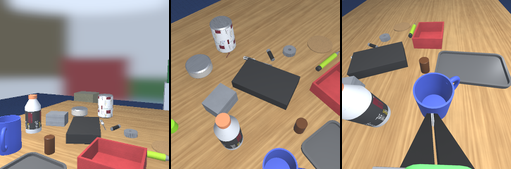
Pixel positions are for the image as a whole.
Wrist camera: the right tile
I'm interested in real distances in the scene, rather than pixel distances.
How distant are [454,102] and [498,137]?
0.107 m

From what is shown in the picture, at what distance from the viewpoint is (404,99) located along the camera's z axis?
0.798 ft

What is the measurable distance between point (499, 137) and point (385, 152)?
0.233 meters

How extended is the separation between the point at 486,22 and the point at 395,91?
1.727 feet

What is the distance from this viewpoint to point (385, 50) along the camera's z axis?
1.050ft

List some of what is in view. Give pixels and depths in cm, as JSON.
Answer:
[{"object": "mug", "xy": [435, 93], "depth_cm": 23.2}, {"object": "gear", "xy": [385, 37], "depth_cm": 40.2}, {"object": "battery", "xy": [372, 45], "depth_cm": 38.1}, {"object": "bottle", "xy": [363, 106], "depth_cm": 14.2}, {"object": "cylinder", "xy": [424, 64], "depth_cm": 25.4}, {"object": "box", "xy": [377, 60], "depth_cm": 29.2}]

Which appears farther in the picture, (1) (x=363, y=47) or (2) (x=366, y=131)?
(1) (x=363, y=47)

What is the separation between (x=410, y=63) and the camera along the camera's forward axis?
32.0 cm

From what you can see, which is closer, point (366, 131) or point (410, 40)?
point (366, 131)

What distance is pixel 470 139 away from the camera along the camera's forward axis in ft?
0.596

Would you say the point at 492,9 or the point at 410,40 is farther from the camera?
the point at 492,9

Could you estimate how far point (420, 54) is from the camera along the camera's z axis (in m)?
0.342

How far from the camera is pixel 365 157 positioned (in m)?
0.180

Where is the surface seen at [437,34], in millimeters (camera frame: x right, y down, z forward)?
(50, -226, 404)

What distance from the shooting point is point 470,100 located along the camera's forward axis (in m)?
0.226

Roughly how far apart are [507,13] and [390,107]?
71.3 cm

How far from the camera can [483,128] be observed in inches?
7.51

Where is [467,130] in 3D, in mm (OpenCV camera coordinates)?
(88, 98, 191)
